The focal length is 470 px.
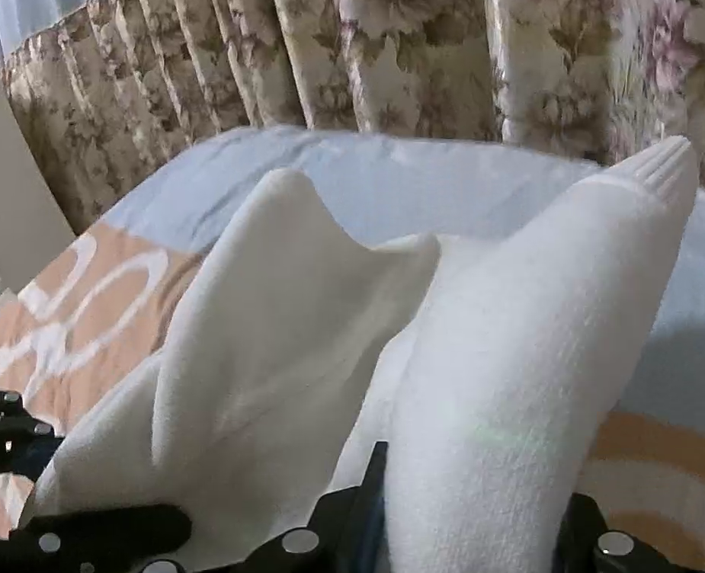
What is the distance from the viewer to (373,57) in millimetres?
615

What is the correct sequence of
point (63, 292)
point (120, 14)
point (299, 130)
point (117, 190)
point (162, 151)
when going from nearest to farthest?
point (63, 292), point (299, 130), point (120, 14), point (162, 151), point (117, 190)

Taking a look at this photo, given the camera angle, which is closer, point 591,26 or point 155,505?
point 155,505

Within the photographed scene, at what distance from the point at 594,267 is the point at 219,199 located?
0.44 m

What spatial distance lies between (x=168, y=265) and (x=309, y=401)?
0.32 metres

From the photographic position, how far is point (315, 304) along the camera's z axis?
164mm

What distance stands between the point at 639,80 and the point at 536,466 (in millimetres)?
549

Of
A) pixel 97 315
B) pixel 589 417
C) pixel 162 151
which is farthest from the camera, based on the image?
pixel 162 151

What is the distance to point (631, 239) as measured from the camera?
11.0 cm

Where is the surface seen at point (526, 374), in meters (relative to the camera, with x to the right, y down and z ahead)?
(0.037, 0.019, 0.095)

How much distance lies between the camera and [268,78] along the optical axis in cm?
78.0

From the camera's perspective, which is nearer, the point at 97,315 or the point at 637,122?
the point at 97,315

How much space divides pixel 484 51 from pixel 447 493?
70.9 centimetres

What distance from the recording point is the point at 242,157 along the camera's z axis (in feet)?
1.78

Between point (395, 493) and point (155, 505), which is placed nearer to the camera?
point (395, 493)

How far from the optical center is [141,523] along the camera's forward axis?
115 mm

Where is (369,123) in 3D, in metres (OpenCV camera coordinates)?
(0.018, -0.249, 0.692)

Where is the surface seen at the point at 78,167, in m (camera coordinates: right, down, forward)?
(-1.032, -0.455, 1.489)

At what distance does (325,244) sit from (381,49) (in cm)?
53.8

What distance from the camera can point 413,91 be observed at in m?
0.66

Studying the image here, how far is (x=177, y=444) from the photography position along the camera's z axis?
12.5 cm

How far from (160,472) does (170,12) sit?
1.07 meters

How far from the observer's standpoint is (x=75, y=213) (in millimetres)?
1572
